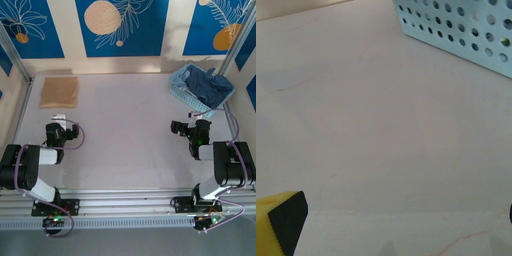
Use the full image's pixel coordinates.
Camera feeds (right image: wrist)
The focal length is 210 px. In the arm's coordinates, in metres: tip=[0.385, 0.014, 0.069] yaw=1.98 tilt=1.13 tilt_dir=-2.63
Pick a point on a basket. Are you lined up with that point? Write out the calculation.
Basket: at (502, 42)
Spot straight below the gripper: (424, 228)
Gap right in the picture ≈ 0.078 m
Gap up in the picture ≈ 0.135 m
Picture right, in the arm's axes = (cos(yaw), sin(yaw)) = (cos(1.98), sin(1.98)) = (-0.398, 0.917)
Picture up, in the arm's axes = (-sin(yaw), cos(yaw)) = (-0.917, -0.398)
Move = gap right × picture right + gap up × picture up = 0.078 × (-0.398, 0.917) + 0.135 × (-0.917, -0.398) = (-0.155, 0.018) m
New position = tip + move = (0.385, 0.014) + (-0.155, 0.018) = (0.230, 0.032) m
Distance to move = √((-0.155)² + 0.018²) = 0.156 m
Lined up (within 0.02 m)? 0.156 ≥ 0.02, so no
